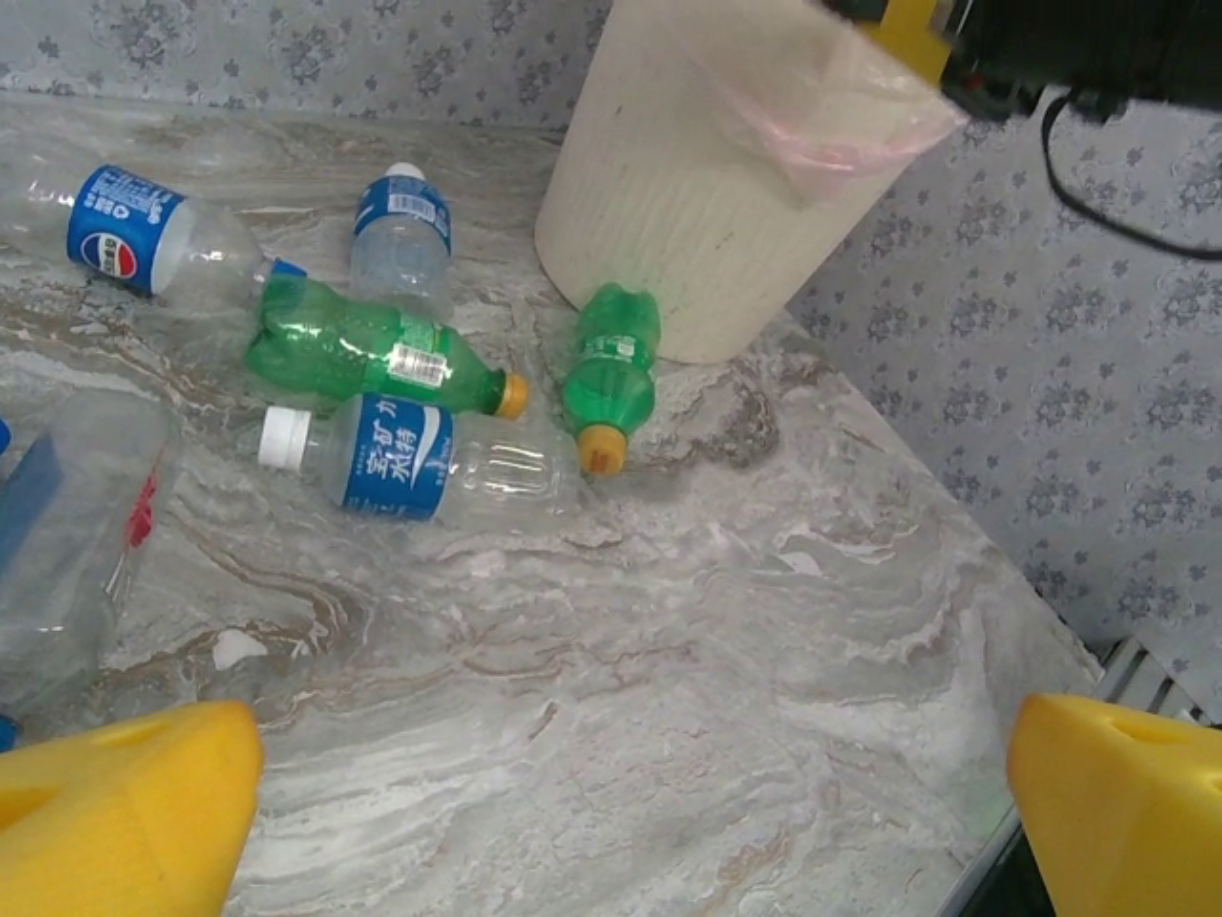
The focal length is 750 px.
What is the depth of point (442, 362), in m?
0.425
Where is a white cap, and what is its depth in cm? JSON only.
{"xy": [287, 428], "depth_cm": 36.3}
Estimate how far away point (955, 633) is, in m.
0.562
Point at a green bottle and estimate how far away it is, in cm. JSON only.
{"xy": [608, 386], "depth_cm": 47.8}
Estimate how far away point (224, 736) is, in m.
0.087
